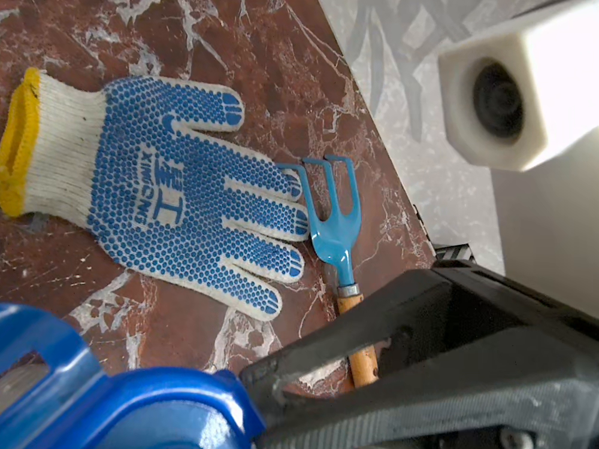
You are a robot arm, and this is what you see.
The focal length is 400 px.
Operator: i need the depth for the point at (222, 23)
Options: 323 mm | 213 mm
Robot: 323 mm
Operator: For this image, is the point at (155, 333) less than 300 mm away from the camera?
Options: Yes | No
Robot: Yes
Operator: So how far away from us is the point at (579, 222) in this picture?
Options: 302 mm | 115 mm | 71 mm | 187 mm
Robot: 115 mm
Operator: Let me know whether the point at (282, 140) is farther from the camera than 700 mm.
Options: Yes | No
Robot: No
